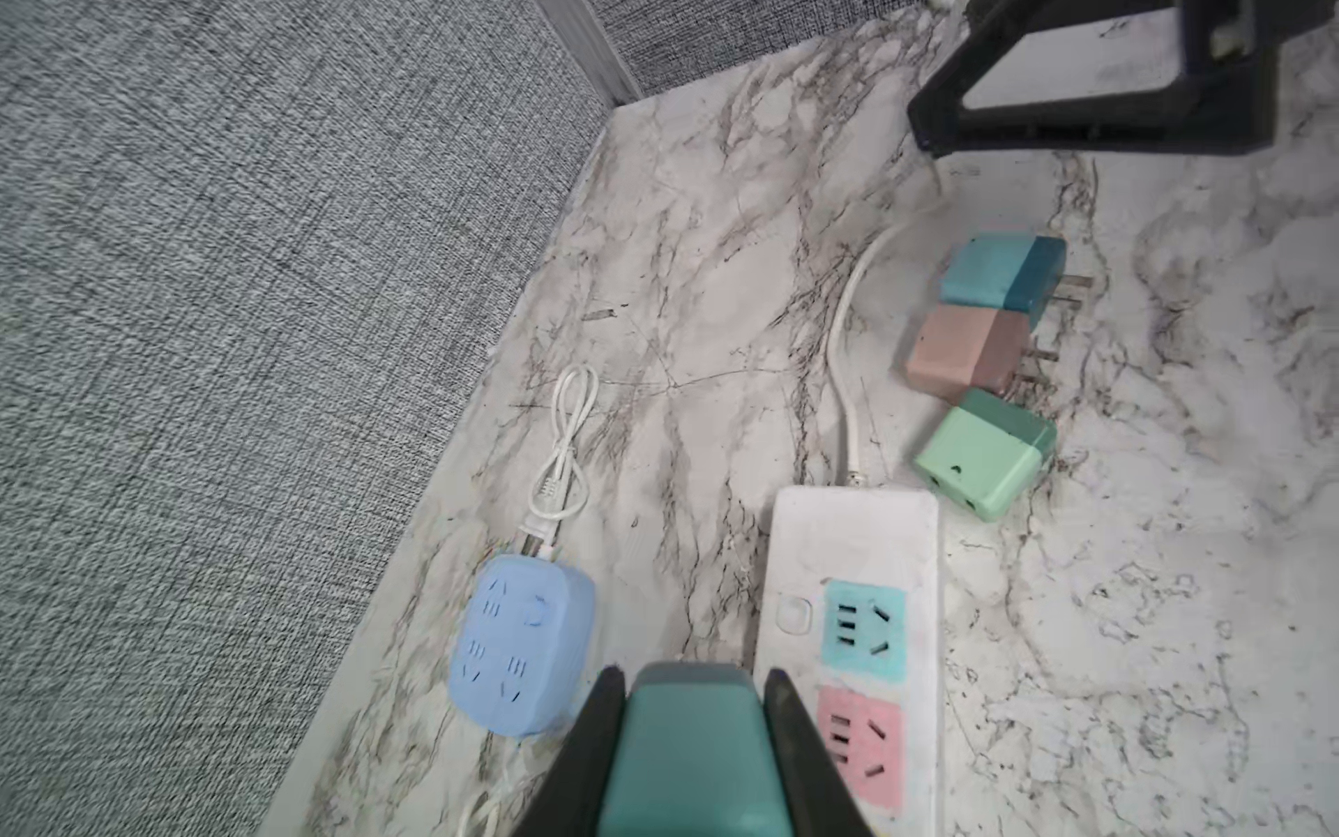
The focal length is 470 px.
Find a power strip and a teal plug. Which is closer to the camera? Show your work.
Power strip: at (848, 629), depth ≈ 20.1 cm
Teal plug: at (1006, 268), depth ≈ 23.4 cm
Comparison: 20.1 < 23.4
Answer: power strip
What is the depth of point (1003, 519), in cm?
21.6
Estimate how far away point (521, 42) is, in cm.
52.9
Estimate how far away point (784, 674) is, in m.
0.095
